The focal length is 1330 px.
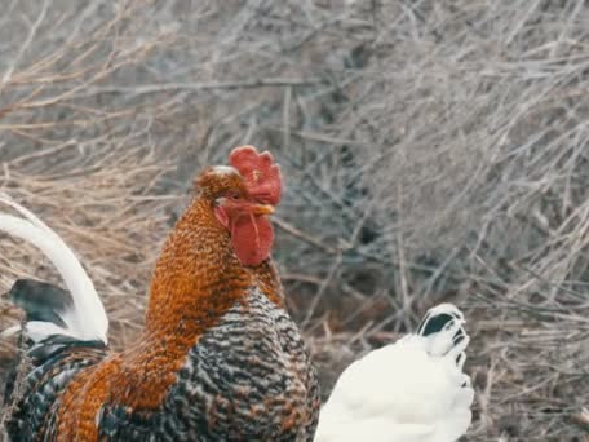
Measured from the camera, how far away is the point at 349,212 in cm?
846

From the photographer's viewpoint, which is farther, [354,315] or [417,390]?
[354,315]

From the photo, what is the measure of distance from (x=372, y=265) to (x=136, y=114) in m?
2.14

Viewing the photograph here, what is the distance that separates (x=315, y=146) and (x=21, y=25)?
224cm

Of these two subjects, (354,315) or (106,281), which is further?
(354,315)

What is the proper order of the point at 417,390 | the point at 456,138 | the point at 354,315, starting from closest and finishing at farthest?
the point at 417,390
the point at 456,138
the point at 354,315

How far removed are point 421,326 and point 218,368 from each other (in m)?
1.62

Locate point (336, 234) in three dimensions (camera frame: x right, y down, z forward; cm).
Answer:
(28, 9, 900)

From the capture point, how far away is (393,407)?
4.97 m

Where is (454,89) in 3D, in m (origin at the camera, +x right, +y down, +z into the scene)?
(0.79, -0.65, 6.66)

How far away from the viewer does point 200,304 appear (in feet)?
13.1

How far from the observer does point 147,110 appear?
7.51 metres

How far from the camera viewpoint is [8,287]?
6.14m

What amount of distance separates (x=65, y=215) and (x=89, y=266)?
0.31 metres

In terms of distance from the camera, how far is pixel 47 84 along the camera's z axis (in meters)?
6.55

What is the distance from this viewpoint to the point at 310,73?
881 cm

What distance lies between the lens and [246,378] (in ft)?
12.6

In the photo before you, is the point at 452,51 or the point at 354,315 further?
the point at 354,315

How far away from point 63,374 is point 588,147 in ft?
11.4

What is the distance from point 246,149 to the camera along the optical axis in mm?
4138

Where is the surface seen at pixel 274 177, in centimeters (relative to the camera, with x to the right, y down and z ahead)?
(-6, -13, 411)

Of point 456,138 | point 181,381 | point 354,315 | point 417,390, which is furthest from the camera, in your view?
point 354,315

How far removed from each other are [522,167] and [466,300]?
103cm
